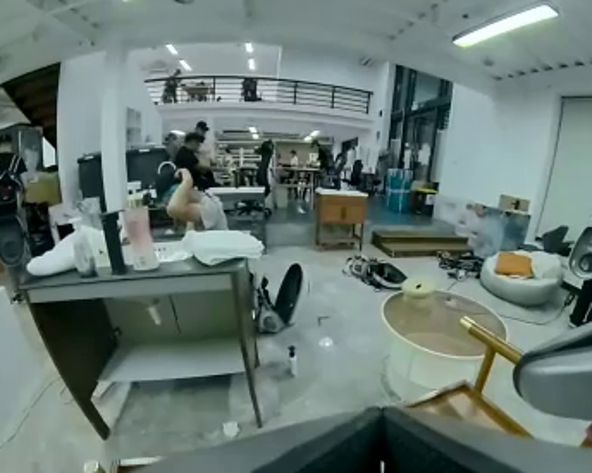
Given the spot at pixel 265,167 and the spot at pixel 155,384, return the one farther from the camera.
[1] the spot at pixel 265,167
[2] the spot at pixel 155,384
[1]
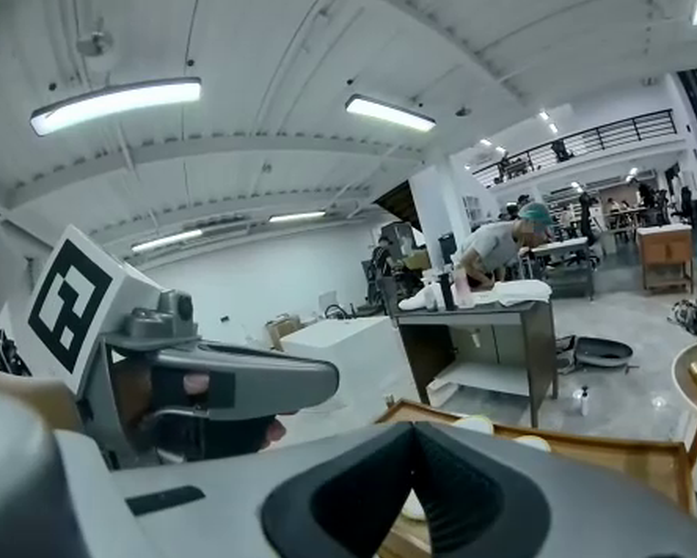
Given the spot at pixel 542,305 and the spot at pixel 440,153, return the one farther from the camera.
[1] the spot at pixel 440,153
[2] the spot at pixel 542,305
[1]
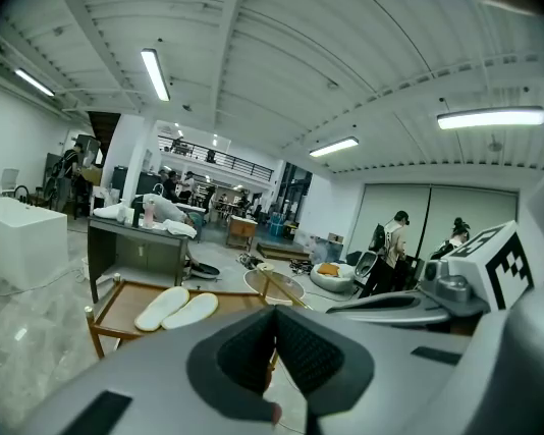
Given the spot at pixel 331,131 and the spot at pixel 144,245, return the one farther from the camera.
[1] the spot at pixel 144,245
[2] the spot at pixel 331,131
[2]
